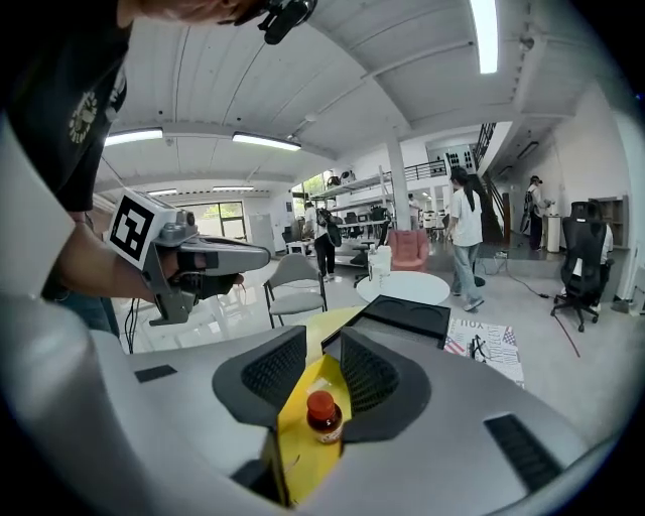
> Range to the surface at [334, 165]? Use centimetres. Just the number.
382.5
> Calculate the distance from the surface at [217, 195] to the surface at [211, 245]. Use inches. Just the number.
250.9
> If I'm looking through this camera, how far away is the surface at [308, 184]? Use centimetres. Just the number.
562.1
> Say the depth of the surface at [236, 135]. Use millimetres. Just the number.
1704
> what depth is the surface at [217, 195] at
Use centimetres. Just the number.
479.6
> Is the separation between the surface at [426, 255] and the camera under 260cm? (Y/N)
Y
